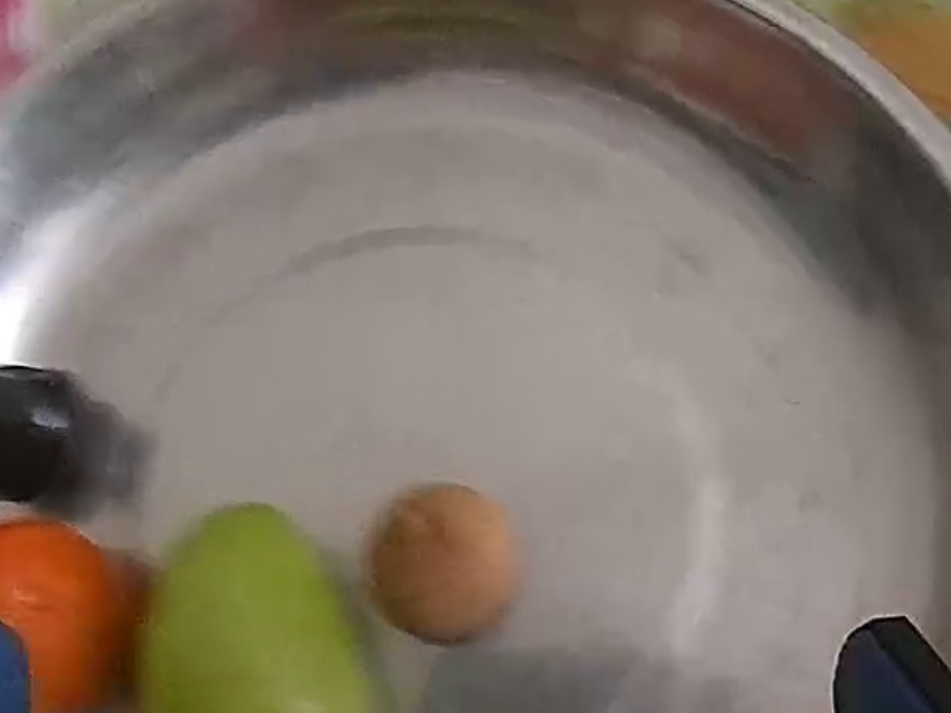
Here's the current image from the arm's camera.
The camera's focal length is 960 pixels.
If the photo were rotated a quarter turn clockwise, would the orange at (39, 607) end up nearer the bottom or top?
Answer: Top
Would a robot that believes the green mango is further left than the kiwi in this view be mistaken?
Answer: No
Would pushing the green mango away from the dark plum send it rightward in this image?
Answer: Yes
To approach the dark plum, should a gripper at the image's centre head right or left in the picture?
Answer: Left
